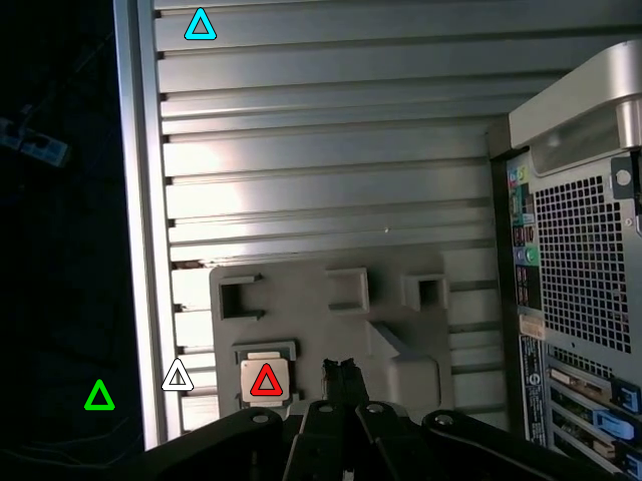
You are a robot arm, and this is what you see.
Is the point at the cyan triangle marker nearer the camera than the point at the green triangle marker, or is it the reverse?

The point at the cyan triangle marker.

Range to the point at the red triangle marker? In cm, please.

Roughly 35.1 cm.

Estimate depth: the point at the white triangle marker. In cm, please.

Roughly 37.1 cm.

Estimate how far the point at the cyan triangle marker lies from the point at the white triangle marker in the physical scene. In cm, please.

Roughly 33.3 cm.

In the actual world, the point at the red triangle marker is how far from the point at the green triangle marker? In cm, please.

Roughly 109.5 cm.

